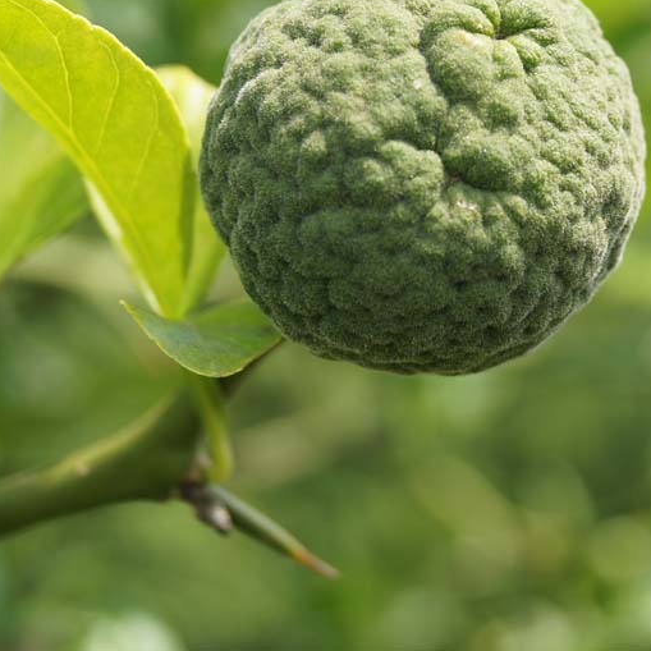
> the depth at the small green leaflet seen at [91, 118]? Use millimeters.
149 mm
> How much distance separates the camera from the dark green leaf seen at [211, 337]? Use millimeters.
146 mm
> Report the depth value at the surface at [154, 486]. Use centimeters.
16.5 cm
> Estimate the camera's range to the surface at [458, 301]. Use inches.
5.4 in
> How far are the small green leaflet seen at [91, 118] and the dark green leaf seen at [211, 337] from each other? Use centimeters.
2.1 cm
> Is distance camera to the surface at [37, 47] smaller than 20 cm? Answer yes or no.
Yes
